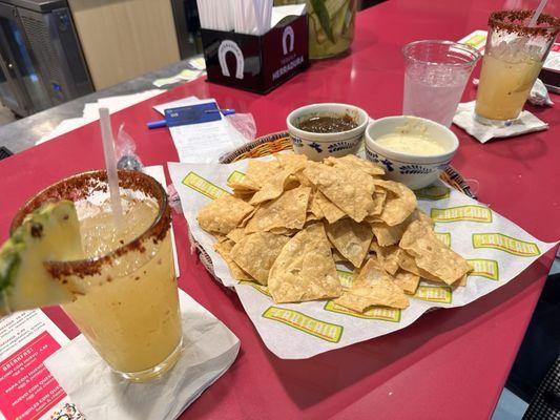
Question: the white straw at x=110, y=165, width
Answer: 6 millimetres

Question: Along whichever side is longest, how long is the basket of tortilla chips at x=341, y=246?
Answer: 274 millimetres

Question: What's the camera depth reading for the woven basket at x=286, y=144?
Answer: 644 millimetres

